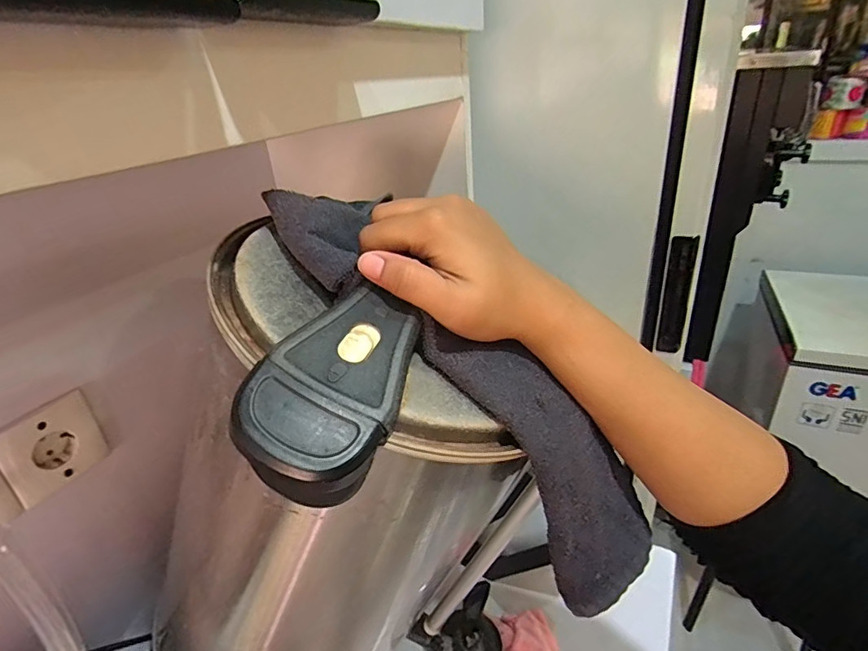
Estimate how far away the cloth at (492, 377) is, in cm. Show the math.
Edge pixels: (272, 189), (606, 611)
Actual size: about 33.4 cm
Size in pixels = sqrt((606 - 272)^2 + (611 - 189)^2) = 538 px
Focal length: about 490 px
Depth = focal length * actual size / size in pixels = 490 * 33.4 / 538 = 30.4 cm
